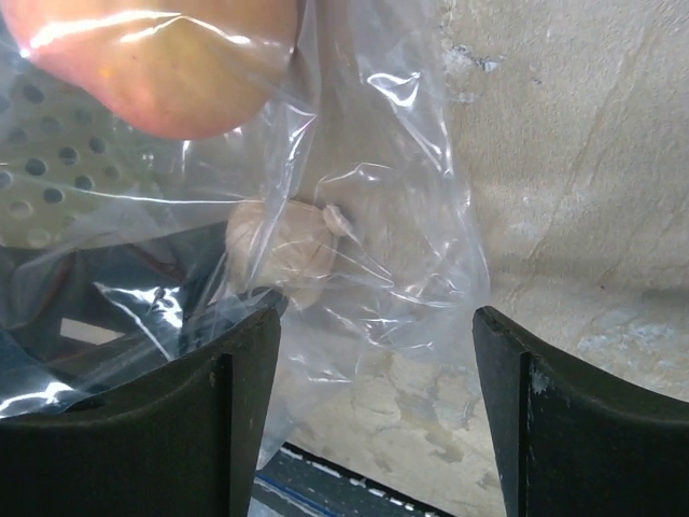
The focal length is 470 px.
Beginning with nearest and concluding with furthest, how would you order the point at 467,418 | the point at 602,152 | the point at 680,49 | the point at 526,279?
the point at 680,49
the point at 602,152
the point at 526,279
the point at 467,418

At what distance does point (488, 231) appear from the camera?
0.15 metres

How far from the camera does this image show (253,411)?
11.9 centimetres

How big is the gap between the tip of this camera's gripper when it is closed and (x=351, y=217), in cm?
5.3

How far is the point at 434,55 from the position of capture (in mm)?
137

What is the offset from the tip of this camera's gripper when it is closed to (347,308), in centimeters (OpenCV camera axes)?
(-0.9, 0.5, 6.7)

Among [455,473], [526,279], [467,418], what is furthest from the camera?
[455,473]

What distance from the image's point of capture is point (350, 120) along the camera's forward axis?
0.549 ft

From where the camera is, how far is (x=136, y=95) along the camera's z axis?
0.465 ft

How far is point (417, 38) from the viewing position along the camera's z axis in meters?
0.14

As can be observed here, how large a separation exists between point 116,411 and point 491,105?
12.0cm

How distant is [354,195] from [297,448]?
0.25 meters

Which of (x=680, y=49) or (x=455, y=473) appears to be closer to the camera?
(x=680, y=49)

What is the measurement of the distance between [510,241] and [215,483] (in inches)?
4.41

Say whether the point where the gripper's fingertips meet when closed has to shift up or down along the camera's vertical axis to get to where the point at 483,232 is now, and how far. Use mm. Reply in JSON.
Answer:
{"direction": "up", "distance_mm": 27}

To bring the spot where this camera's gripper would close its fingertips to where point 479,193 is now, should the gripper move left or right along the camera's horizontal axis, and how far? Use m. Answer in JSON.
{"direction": "right", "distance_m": 0.034}

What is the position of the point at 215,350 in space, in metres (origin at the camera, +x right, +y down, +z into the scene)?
(-0.028, 0.020, 0.105)

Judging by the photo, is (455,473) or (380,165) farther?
(455,473)

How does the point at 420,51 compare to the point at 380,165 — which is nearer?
the point at 420,51

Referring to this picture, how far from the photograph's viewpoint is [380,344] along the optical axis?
0.731 ft

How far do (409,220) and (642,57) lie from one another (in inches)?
3.55

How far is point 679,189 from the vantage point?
112mm

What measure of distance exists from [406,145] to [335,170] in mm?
34

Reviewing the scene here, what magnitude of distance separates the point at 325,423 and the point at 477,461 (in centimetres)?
11.4

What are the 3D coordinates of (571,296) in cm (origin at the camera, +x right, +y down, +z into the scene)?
(7.5, 1.3, 14.8)

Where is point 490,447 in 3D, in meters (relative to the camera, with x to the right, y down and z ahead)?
(0.069, 0.089, 0.213)

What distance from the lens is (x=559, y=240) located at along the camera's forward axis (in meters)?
0.14
